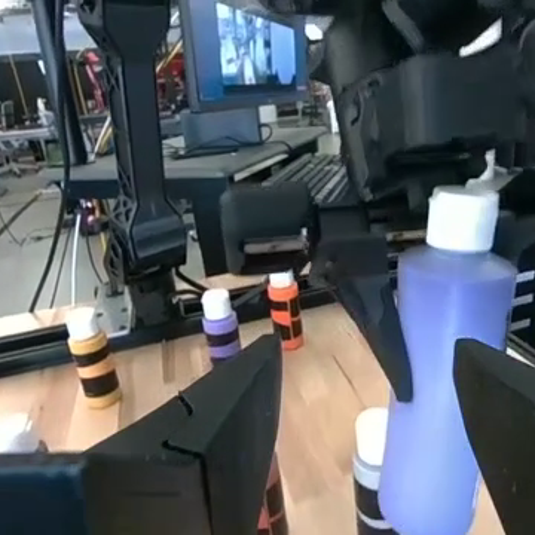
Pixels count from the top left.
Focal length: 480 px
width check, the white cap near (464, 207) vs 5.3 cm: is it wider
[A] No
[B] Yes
A

